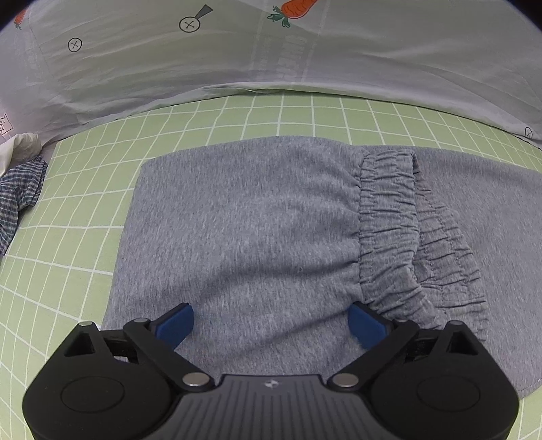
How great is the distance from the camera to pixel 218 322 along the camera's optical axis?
0.476 feet

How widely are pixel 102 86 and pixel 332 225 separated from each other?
415 mm

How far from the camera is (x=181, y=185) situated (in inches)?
7.98

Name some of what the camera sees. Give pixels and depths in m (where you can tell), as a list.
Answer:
- green checked sheet (85,190): 0.247 m
- plaid cloth (17,203)
- pale carrot-print sheet (237,51): 0.267 m
- gathered elastic waistband (390,244): 0.143 m

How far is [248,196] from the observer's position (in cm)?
19.2

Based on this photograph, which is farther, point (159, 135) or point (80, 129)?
point (80, 129)

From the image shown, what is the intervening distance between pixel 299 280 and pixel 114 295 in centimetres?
12.8

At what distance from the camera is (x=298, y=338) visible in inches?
5.50

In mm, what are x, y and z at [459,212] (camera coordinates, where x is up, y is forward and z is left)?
(32, 181, -171)

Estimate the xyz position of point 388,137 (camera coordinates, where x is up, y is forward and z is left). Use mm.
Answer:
(122, 241, -132)

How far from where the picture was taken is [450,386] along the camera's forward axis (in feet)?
0.154

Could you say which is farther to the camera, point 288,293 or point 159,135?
point 159,135

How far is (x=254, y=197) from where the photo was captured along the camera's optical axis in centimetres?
19.1

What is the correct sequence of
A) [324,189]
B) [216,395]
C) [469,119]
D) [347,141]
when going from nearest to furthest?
[216,395] < [324,189] < [347,141] < [469,119]

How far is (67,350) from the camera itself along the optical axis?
0.207ft

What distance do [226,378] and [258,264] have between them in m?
0.096

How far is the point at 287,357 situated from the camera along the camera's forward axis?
13.6 centimetres

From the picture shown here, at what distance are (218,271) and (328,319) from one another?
0.238ft
